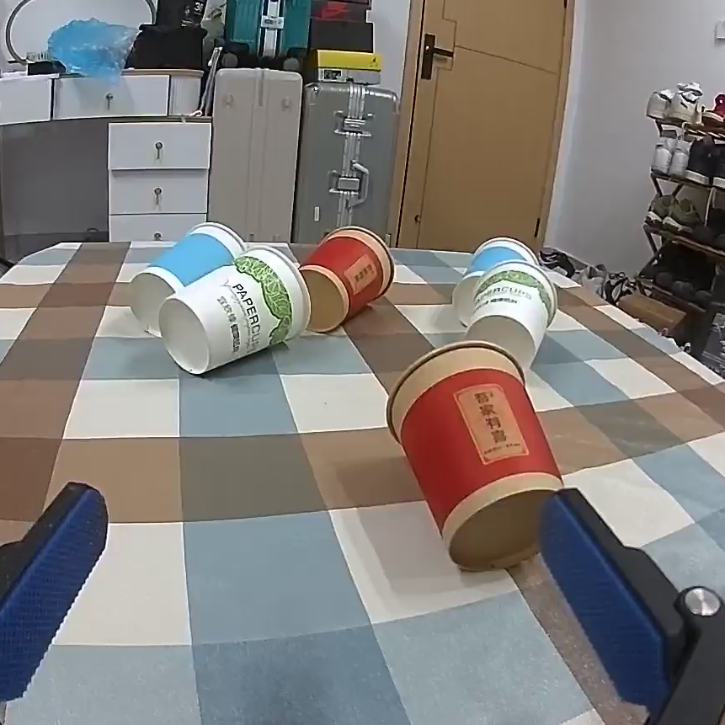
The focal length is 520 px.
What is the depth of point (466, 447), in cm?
19.8
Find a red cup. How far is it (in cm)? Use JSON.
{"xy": [462, 419], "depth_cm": 20.9}
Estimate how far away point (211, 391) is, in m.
0.320
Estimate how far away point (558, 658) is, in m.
0.157
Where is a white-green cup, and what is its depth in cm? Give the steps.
Position in the image: (247, 306)
Edges: (166, 346), (302, 277)
Size in the image = sqrt((302 - 166)**2 + (346 - 277)**2) = 153 px
Real size ~ 10.4 cm
Depth = focal length * real size / size in the image = 520 * 10.4 / 153 = 35.3 cm
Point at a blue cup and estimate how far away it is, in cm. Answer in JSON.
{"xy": [210, 244], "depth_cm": 39.5}
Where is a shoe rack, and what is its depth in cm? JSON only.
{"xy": [654, 233], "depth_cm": 185.3}
